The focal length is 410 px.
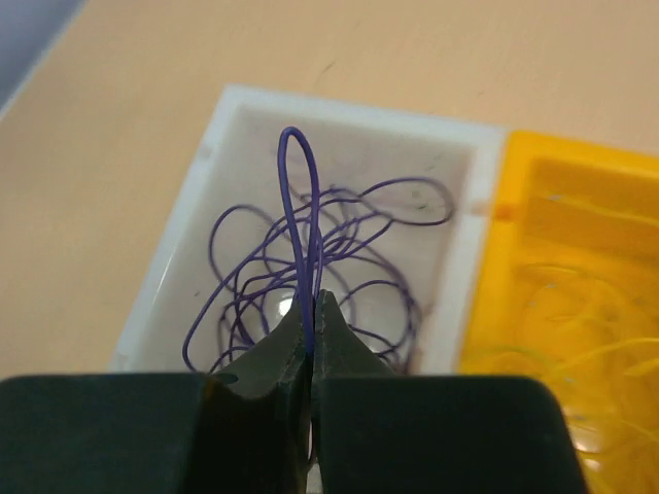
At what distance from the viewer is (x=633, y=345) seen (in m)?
0.192

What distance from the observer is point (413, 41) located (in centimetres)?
26.5

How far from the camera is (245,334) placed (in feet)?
0.715

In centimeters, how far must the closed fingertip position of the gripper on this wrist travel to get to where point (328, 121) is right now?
7.5

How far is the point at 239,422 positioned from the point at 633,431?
0.697ft

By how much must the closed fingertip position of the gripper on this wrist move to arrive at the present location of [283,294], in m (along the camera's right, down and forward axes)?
(-0.021, 0.005, 0.072)

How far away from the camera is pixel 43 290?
0.836 ft

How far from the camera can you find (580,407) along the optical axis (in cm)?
18.7

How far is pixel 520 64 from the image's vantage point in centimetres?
24.8

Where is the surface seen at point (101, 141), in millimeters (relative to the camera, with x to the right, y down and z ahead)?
(-161, -76, 282)

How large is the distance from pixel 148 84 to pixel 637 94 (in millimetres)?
315

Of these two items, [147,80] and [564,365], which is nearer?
[564,365]

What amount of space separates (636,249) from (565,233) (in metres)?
0.032

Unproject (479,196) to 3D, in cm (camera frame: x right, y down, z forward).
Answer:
(5.4, -2.0, 14.9)

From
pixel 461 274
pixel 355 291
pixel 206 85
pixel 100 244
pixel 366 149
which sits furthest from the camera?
pixel 206 85

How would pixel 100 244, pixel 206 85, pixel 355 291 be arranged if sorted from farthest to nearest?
pixel 206 85, pixel 100 244, pixel 355 291

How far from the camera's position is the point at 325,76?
267mm

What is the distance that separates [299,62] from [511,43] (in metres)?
0.137

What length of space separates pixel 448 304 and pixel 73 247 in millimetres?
241

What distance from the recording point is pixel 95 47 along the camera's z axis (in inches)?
12.21

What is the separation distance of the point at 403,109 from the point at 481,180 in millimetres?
118

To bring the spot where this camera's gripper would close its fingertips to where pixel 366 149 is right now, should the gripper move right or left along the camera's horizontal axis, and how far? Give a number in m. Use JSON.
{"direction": "right", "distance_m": 0.020}

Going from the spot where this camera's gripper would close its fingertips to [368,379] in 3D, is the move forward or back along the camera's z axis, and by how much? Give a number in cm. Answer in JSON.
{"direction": "back", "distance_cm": 11.5}

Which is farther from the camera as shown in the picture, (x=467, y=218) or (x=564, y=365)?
(x=564, y=365)

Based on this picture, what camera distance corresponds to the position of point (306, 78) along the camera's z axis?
10.60 inches

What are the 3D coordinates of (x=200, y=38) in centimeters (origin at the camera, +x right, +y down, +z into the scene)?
(-9.6, -15.5, 29.5)
